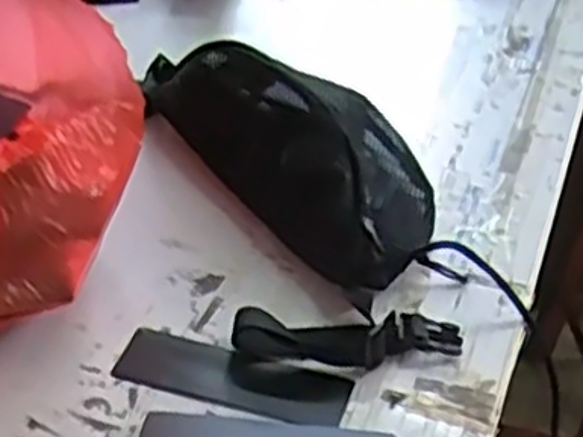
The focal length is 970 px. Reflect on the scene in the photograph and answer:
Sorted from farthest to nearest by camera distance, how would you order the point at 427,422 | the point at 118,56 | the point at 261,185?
1. the point at 261,185
2. the point at 118,56
3. the point at 427,422

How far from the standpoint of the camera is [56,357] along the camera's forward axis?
62.3 centimetres

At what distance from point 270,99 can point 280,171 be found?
0.06m

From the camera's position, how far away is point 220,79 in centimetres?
76.9

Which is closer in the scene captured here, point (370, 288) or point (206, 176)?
point (370, 288)

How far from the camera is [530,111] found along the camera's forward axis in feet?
2.82

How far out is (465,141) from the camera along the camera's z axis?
0.83 m

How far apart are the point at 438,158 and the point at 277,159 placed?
14.3cm

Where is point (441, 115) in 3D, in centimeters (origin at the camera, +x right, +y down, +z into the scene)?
(12.8, -8.7, 83.6)

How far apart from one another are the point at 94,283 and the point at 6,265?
90 millimetres

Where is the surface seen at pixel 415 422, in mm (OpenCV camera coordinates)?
(76, 124, 584)

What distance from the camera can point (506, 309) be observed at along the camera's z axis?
66.3 cm

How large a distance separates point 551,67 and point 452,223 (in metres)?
0.25

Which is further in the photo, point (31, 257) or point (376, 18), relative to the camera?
point (376, 18)

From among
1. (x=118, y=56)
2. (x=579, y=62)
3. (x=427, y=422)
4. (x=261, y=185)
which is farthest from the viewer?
(x=579, y=62)

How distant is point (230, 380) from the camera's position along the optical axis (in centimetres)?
60.9

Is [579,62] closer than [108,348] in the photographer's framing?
No

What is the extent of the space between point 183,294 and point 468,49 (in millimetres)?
430

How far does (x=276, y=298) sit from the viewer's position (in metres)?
0.67

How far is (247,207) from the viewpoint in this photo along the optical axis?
28.86 inches

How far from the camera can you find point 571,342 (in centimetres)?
166.8

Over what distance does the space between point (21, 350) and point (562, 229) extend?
974 mm

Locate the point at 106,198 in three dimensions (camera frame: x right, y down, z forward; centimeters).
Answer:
(-12.0, -1.3, 63.1)
